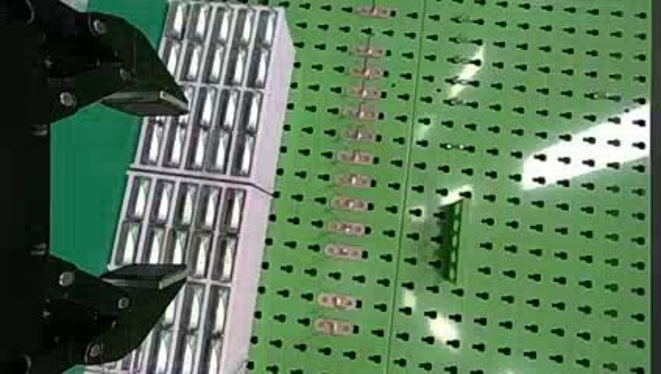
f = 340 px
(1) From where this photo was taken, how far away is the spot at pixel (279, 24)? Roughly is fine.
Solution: 24 in.
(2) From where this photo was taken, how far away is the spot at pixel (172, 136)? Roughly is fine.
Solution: 23 in.
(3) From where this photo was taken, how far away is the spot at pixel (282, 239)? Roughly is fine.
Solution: 28 in.
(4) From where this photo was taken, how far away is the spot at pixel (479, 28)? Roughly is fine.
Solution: 30 in.
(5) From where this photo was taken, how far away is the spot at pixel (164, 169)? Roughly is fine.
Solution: 23 in.
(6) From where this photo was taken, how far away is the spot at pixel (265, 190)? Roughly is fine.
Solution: 26 in.
